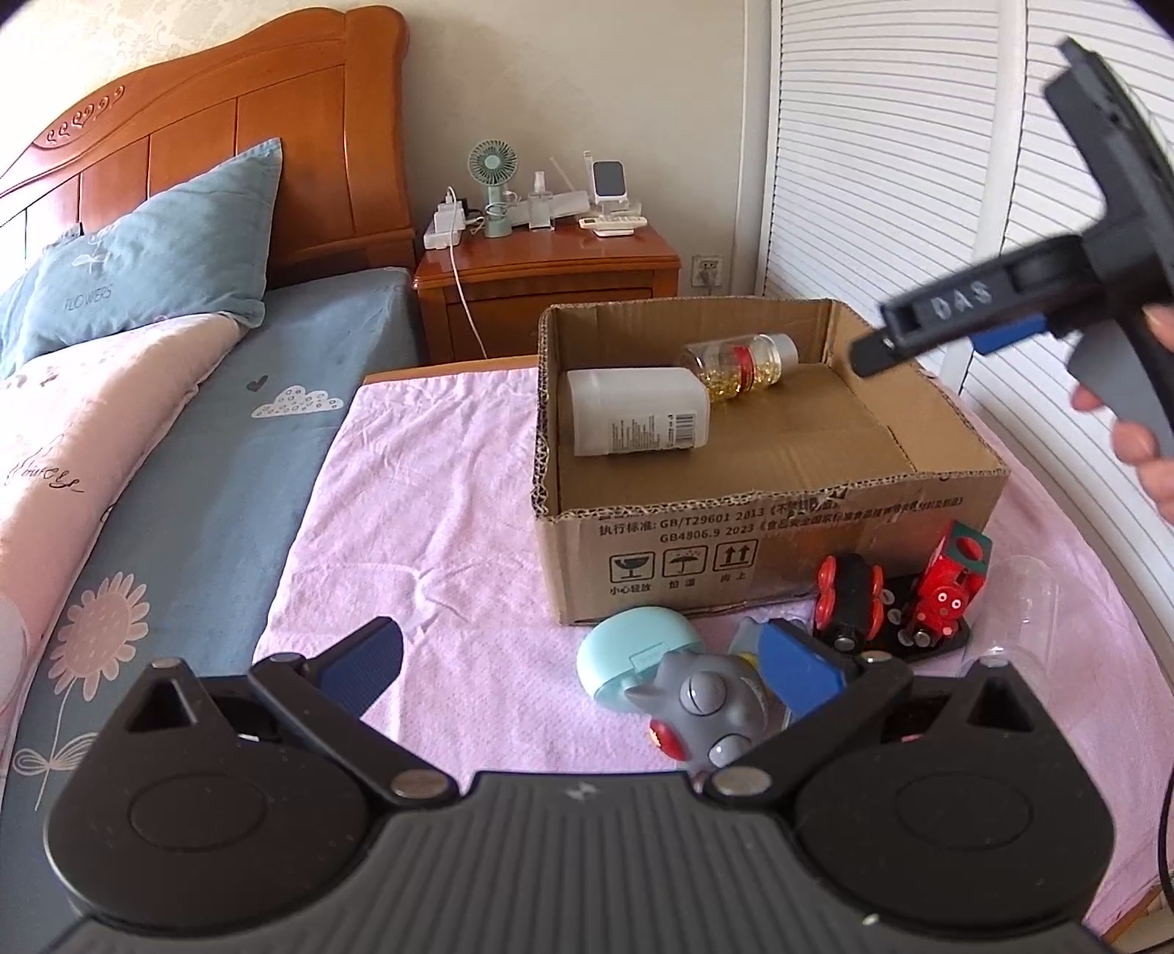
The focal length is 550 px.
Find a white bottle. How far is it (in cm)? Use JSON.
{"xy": [621, 409], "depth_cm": 31.6}
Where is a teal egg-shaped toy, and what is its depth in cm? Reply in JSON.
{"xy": [621, 654], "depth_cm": 23.4}
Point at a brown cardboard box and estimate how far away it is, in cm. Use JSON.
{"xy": [808, 468], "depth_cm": 32.9}
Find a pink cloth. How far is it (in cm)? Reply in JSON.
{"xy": [417, 528], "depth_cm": 33.0}
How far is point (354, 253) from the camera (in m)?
0.966
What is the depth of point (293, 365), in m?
0.693
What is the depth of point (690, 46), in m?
0.929
